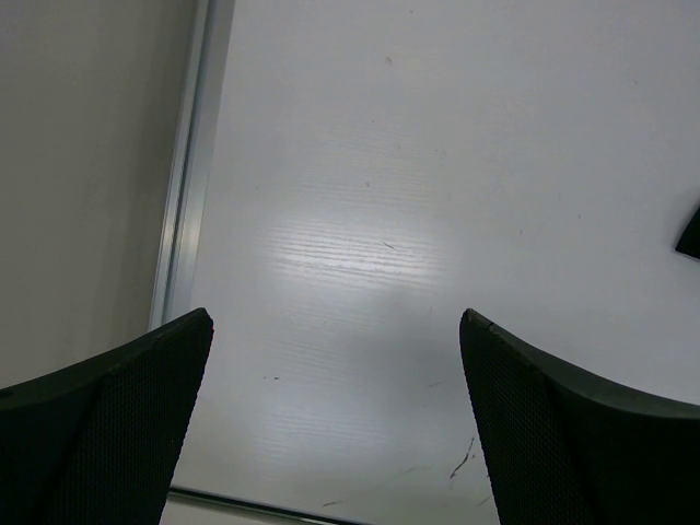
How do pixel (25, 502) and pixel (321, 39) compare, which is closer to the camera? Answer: pixel (25, 502)
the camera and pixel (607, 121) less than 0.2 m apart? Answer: No
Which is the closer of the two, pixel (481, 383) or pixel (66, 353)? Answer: pixel (481, 383)
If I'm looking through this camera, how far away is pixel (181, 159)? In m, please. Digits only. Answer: 0.410
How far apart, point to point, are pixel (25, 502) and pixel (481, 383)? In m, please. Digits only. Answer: 0.103
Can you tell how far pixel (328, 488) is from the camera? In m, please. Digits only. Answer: 0.377
